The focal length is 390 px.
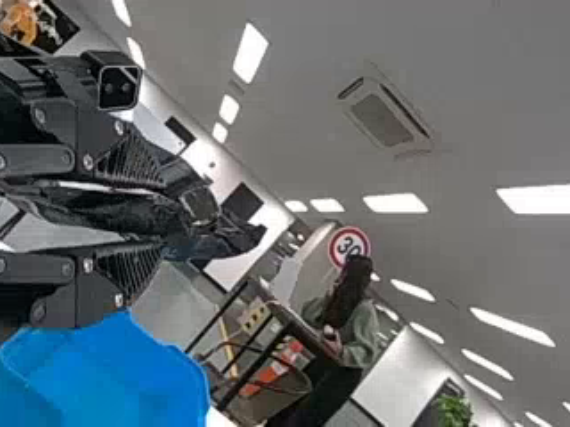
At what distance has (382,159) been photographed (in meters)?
3.956

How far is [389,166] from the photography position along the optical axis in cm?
396.6

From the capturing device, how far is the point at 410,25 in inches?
93.58

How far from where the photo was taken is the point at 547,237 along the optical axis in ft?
10.025

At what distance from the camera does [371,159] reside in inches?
162.43

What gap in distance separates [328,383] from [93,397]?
5.435 feet

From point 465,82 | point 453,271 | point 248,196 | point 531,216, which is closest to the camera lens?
point 465,82

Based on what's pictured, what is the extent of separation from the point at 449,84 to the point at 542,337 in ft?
11.430

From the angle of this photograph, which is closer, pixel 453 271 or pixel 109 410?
pixel 109 410

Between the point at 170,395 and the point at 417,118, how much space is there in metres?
2.930

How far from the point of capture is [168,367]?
602 millimetres

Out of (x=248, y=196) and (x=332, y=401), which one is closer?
(x=332, y=401)

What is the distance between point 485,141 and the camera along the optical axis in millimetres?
2699

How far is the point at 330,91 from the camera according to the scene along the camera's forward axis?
3.660 metres

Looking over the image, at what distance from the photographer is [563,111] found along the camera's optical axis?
2077 mm

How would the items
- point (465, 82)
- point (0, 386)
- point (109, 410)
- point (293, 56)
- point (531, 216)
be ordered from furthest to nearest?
1. point (293, 56)
2. point (531, 216)
3. point (465, 82)
4. point (109, 410)
5. point (0, 386)

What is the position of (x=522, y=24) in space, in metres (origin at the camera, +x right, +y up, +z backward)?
(1.182, 0.944, -1.892)

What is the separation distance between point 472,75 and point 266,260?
5.775 metres

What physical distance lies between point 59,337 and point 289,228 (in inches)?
289.29

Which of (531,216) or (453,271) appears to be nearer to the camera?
(531,216)

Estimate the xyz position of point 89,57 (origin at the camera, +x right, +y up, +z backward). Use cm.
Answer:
(-16.8, 13.5, -33.2)

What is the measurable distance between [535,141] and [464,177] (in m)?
0.846

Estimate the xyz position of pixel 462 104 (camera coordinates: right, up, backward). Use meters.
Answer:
(1.196, 0.740, -2.585)
